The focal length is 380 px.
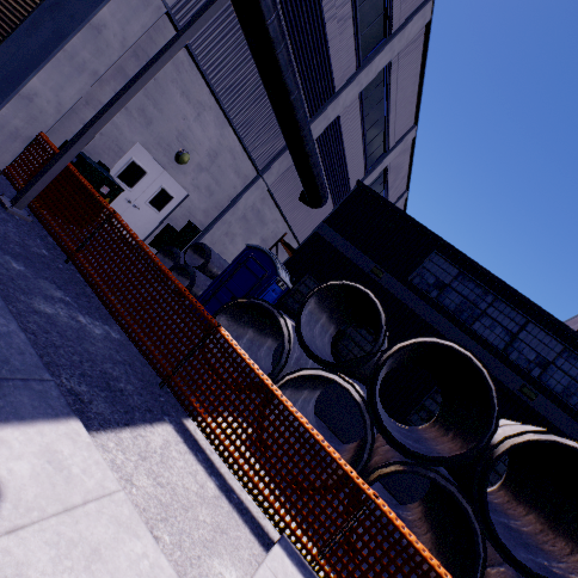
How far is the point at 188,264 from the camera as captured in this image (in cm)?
1200

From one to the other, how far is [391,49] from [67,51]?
42.0ft

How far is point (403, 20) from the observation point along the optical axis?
14.9 meters

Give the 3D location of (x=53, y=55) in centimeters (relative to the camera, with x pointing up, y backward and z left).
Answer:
(456, -711, 461)

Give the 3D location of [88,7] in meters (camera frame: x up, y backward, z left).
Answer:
(5.58, -7.20, 3.97)

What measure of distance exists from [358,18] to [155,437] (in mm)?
14553

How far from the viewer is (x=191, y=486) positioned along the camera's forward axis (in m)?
4.33

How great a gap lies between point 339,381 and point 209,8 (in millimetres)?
7207

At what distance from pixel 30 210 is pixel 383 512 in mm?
7897

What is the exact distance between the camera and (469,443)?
20.7 feet

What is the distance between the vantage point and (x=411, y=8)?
48.6 feet

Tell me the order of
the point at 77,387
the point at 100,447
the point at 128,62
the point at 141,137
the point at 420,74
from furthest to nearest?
the point at 420,74, the point at 141,137, the point at 128,62, the point at 77,387, the point at 100,447

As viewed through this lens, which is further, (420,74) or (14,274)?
(420,74)

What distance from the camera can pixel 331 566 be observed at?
4656 mm

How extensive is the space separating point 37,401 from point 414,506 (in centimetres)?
1025

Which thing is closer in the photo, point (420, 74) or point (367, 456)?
point (367, 456)

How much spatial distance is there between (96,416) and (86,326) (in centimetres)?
185

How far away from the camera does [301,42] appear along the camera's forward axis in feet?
38.7

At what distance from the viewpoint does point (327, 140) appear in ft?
55.3

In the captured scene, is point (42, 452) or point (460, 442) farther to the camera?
point (460, 442)

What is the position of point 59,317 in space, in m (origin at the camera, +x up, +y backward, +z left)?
(-0.36, -5.00, 3.06)

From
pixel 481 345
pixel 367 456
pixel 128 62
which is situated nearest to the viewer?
pixel 367 456

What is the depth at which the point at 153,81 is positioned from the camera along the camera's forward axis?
30.0ft
